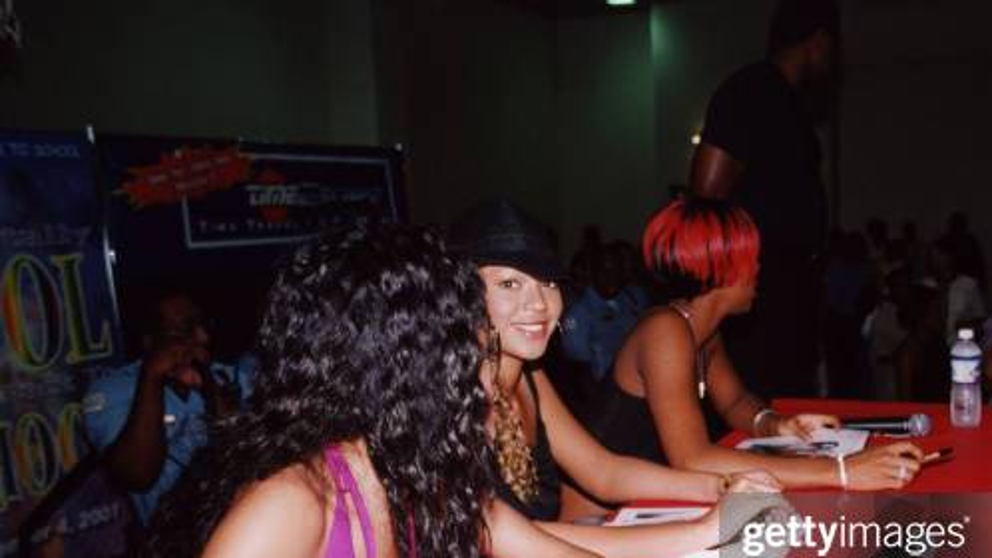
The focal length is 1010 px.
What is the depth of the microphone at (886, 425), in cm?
254.8
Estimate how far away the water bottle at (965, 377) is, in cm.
259.4
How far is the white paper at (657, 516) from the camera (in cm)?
187.2
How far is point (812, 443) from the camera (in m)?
2.418
